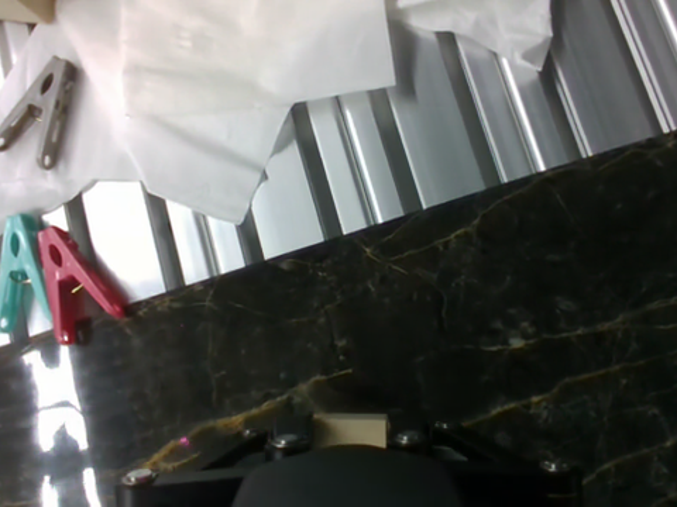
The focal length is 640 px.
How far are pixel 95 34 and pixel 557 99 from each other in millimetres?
231

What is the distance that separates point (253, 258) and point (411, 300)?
78 mm

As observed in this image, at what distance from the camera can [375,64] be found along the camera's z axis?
0.991ft

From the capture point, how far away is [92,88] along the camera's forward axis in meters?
0.325

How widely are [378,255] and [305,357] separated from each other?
0.058m

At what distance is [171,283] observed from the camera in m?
0.309

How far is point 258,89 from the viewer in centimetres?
31.1

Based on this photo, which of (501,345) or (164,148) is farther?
(164,148)

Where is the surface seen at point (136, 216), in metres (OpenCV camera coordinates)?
(-0.099, -0.018, 0.317)

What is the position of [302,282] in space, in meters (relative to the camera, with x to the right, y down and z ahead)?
(-0.017, 0.014, 0.301)

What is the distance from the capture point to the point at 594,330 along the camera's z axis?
28.0cm

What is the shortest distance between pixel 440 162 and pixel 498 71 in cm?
5.3

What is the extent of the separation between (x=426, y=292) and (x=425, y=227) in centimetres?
3.1

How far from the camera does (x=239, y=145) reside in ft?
1.021

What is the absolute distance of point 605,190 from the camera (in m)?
0.289

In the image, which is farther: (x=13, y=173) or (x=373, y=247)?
(x=13, y=173)

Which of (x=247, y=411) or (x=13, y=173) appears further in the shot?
(x=13, y=173)

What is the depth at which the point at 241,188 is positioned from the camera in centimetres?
31.1

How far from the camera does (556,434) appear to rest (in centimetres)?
27.6

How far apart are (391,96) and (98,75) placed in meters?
0.147

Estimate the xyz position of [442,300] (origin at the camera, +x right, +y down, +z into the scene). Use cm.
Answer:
(4.8, 2.2, 29.1)
